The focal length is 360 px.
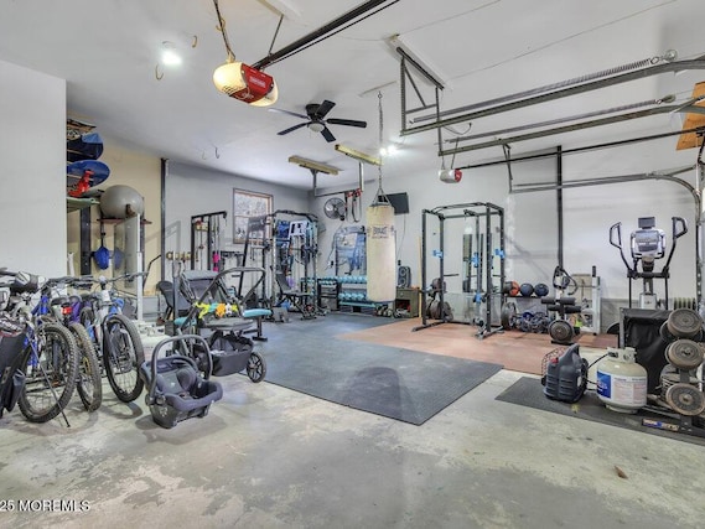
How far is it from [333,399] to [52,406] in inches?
87.6

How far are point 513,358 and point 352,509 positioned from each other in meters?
3.60

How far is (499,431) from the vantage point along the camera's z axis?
2663mm

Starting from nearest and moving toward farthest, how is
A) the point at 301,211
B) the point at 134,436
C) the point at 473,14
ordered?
the point at 134,436 → the point at 473,14 → the point at 301,211

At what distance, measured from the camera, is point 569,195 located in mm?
6917

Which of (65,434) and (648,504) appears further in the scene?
(65,434)

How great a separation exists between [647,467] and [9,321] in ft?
14.7

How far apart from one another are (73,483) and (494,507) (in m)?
2.35

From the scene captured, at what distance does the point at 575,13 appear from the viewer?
10.4ft

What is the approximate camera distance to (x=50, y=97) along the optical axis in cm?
443

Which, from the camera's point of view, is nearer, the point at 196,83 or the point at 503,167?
the point at 196,83

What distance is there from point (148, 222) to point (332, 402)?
6224 mm

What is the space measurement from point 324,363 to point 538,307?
16.3 feet

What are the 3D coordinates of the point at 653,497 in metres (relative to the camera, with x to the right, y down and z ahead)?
(1.62, 1.25, 1.87)

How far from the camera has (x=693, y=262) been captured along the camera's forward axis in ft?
19.3

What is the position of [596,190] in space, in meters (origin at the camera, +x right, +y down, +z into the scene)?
(4.61, -1.40, 6.63)

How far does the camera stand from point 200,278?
180 inches

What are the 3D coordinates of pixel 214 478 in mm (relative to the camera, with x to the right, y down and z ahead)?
(-803, 1257, 2138)

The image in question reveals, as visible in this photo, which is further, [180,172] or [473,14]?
[180,172]

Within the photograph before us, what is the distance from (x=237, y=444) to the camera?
2.55 m

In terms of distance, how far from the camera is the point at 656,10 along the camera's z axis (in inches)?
121

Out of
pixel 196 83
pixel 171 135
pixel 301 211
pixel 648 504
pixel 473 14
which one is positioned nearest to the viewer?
pixel 648 504

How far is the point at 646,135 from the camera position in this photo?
5973mm
